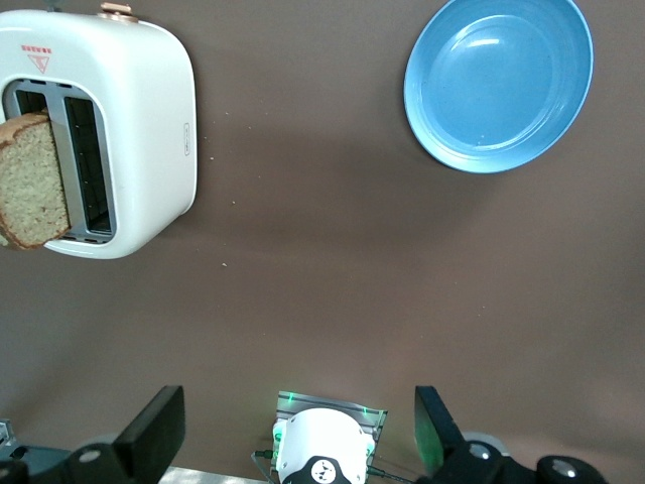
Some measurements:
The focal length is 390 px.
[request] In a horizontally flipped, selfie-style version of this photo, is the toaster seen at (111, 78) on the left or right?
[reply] Right.
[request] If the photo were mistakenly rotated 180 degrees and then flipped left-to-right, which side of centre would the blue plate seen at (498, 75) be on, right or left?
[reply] Right.
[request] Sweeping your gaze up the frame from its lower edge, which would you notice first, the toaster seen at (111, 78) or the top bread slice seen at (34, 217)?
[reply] The top bread slice.
